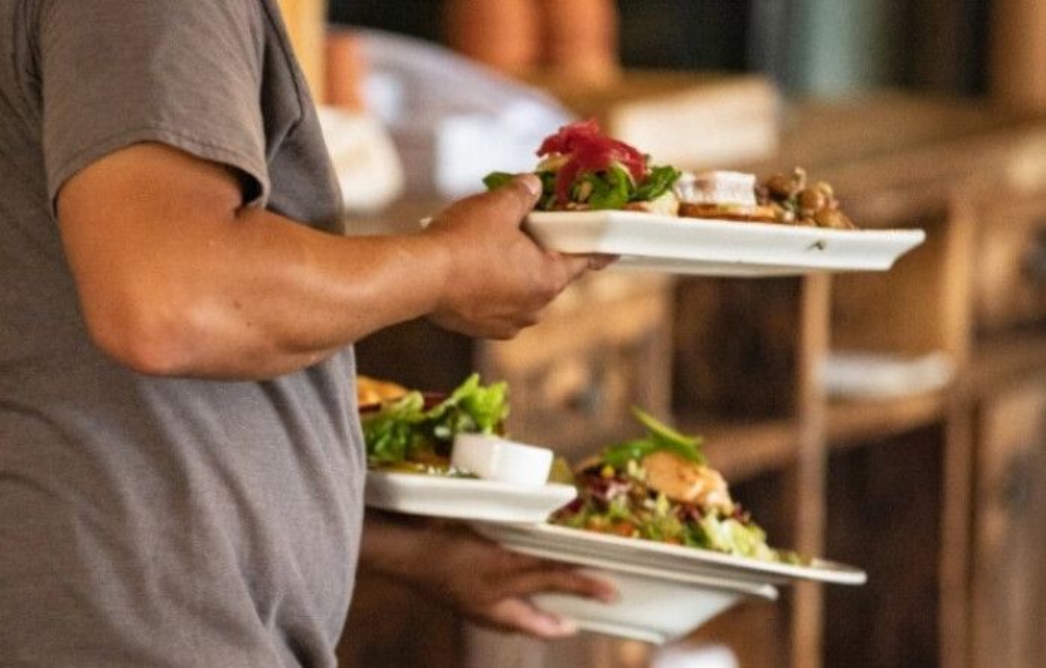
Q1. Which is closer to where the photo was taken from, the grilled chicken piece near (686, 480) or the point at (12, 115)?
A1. the point at (12, 115)

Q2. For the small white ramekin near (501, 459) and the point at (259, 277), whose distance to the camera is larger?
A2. the small white ramekin near (501, 459)

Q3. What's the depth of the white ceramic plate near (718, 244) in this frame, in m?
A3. 2.019 meters

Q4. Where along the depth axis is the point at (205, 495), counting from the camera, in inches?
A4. 74.7 inches

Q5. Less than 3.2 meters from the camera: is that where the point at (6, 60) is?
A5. yes

